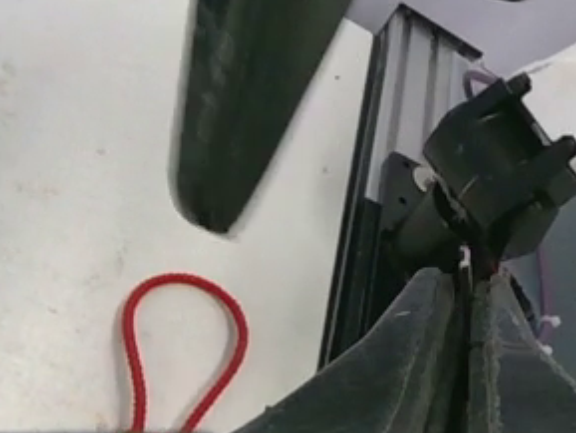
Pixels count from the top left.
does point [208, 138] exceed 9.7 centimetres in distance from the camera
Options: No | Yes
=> Yes
